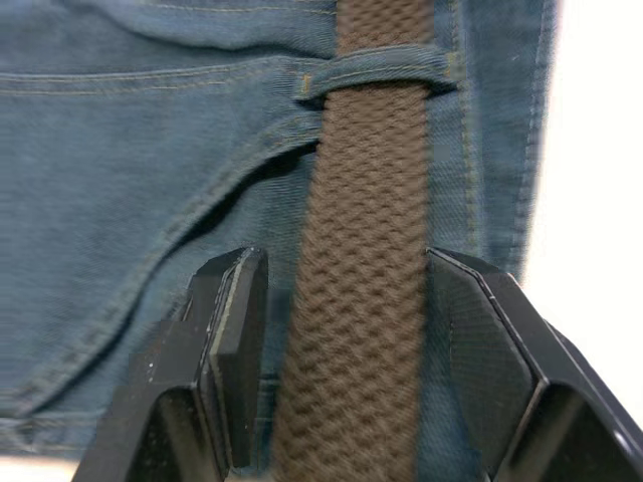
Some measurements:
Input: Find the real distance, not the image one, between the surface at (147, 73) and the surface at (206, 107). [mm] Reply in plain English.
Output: Estimated: 33 mm.
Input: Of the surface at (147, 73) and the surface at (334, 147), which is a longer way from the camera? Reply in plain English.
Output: The farther one is the surface at (147, 73).
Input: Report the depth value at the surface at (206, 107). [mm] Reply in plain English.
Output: Its depth is about 138 mm.
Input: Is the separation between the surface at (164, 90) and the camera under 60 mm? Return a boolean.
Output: False
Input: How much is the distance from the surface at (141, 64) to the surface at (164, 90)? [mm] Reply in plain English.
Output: approx 19 mm
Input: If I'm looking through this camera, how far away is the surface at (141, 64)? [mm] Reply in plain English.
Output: It's about 152 mm away.
